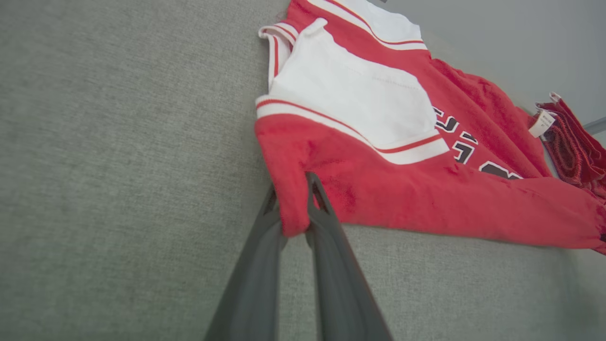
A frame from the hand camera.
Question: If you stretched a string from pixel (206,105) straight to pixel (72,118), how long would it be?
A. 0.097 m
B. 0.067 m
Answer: B. 0.067 m

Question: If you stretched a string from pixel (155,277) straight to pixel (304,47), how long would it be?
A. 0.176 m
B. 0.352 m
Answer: A. 0.176 m

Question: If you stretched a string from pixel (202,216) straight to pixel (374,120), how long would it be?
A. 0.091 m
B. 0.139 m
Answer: B. 0.139 m

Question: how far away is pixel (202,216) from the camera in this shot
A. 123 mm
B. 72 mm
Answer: A. 123 mm

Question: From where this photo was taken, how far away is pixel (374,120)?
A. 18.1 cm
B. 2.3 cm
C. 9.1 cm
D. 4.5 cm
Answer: A. 18.1 cm

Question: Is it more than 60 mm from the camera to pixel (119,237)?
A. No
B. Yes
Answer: B. Yes

